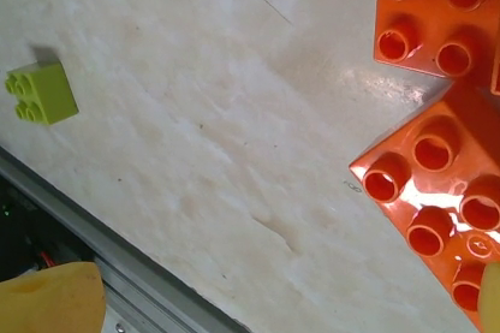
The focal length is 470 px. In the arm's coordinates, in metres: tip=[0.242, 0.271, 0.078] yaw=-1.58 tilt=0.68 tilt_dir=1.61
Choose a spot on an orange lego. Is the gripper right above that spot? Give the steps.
Orange lego: at (474, 197)
Spot straight below the gripper: (370, 206)
Error right in the image ~ 0.022 m
Error up in the image ~ 0.012 m
Image right, in the arm's axes = (cos(yaw), sin(yaw)) = (cos(-1.58), sin(-1.58)) = (-0.009, -1.000)
Image up, in the arm's axes = (-sin(yaw), cos(yaw)) = (1.000, -0.009)
Move = error right * image right + error up * image up = 0.022 * (-0.009, -1.000) + 0.012 * (1.000, -0.009) = (0.012, -0.022) m
Goal = tip + move = (0.242, 0.271) + (0.012, -0.022) = (0.254, 0.249) m
Distance to move = sqrt(0.012**2 + (-0.022)**2) = 0.025 m
Lined up (within 0.02 m)? 0.025 >= 0.02, so no
